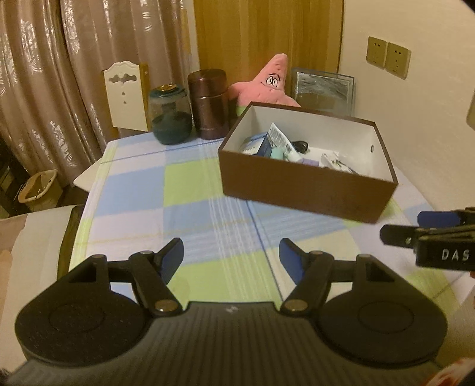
Prompt: which is deeper the brown open box at (305, 185) or the brown canister at (209, 104)
Response: brown canister

Prompt: So which is further, the pink star plush at (271, 81) or the blue carton at (265, 147)?
Response: pink star plush

Prompt: How wide does the hand have to open to take the brown canister at (209, 104)? (Unit: inches) Number only.
Response: 4.1

Prompt: what is distance of the silver framed panel at (322, 90) to the camera
(Unit: inches) Number only.
Response: 25.4

Prompt: How far off is the checked tablecloth at (190, 190) from whoever took this picture? (Unit: inches) Number only.
Response: 19.7

